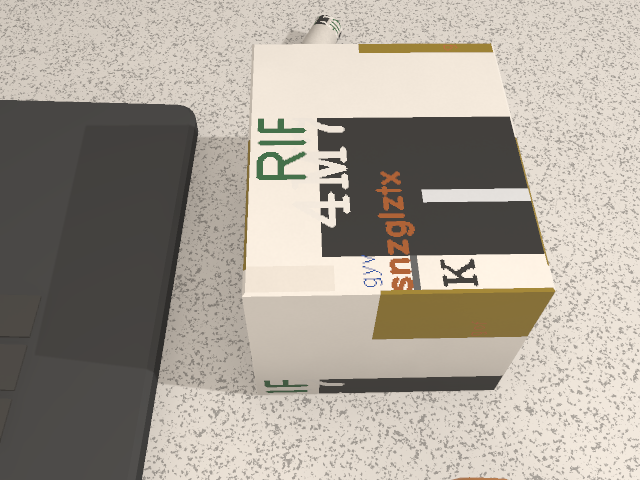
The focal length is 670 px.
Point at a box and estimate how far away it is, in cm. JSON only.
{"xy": [386, 221], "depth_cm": 18.7}
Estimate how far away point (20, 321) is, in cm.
23.2
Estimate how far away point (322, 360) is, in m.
0.209
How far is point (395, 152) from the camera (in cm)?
20.2
